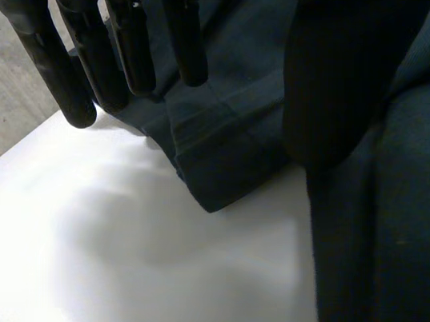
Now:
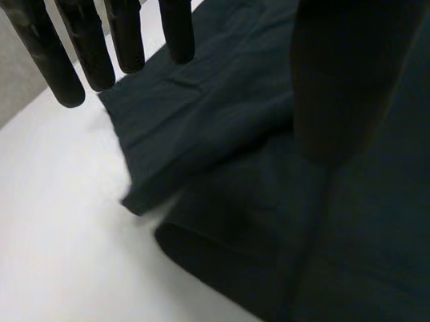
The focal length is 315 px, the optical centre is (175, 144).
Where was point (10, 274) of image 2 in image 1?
out of view
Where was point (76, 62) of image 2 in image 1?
hidden
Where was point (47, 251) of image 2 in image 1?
out of view
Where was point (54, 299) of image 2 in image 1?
out of view
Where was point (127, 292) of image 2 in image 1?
out of view
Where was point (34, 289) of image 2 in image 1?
out of view
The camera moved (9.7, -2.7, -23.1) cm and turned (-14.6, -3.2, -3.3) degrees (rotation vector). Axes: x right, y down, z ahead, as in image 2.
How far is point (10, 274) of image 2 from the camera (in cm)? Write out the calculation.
Match in image 1: out of view, so can't triangulate
Depth ≈ 31.7 cm
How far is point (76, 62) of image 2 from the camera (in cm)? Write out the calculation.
Match in image 1: hidden, so can't triangulate
Depth ≈ 73.0 cm
